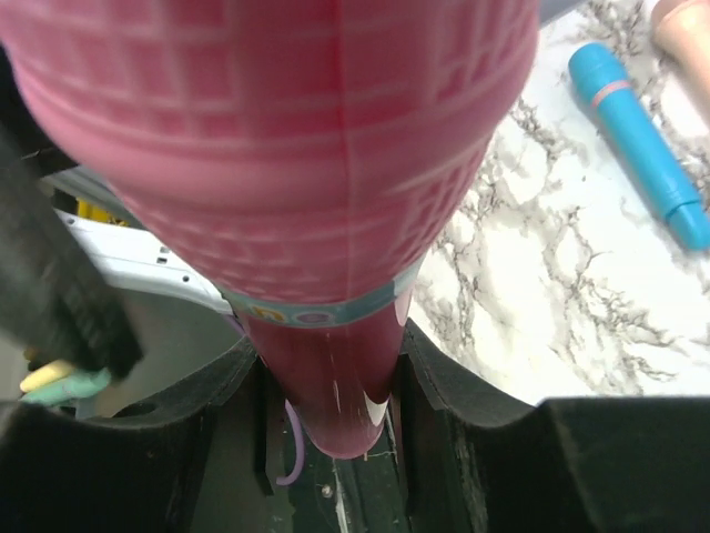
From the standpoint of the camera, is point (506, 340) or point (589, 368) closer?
point (589, 368)

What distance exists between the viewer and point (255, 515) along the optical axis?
0.091 meters

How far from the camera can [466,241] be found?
0.469m

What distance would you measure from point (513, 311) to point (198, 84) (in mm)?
414

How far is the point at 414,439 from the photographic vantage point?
0.086 metres

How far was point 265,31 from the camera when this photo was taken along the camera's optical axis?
0.039 meters

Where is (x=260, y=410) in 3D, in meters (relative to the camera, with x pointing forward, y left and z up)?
(0.096, 0.022, -0.031)

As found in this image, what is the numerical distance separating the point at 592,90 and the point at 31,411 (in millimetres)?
502

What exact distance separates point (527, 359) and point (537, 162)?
21.1 centimetres

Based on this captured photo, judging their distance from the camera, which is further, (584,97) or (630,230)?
(584,97)

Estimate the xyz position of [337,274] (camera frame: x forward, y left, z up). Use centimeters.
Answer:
(6.1, 0.3, -0.1)

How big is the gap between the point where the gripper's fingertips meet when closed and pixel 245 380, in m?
0.063

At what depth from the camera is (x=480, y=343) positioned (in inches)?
16.52

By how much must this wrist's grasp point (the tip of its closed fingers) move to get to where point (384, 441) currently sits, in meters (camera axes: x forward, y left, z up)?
(0.282, -0.032, -0.151)

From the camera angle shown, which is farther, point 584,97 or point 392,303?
point 584,97

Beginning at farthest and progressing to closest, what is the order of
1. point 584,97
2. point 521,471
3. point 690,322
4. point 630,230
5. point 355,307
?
point 584,97
point 630,230
point 690,322
point 355,307
point 521,471

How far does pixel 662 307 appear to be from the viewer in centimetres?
35.8

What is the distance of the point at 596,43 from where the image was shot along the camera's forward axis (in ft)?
1.431

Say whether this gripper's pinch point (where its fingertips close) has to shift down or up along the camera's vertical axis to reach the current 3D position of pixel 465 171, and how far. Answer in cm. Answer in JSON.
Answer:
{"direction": "up", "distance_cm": 3.2}

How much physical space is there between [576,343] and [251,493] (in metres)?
0.362

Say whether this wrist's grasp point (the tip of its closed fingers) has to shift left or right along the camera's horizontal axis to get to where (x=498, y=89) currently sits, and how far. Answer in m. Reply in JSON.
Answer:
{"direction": "right", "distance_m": 0.023}

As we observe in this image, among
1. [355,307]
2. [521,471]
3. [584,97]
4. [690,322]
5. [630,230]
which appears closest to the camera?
[521,471]

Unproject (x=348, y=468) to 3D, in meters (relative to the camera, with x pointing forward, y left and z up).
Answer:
(0.435, 0.009, -0.200)

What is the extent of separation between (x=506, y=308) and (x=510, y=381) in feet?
0.229

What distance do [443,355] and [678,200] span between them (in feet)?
1.185

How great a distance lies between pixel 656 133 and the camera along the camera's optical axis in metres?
0.383

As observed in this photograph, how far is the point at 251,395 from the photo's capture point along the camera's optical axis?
0.292 ft
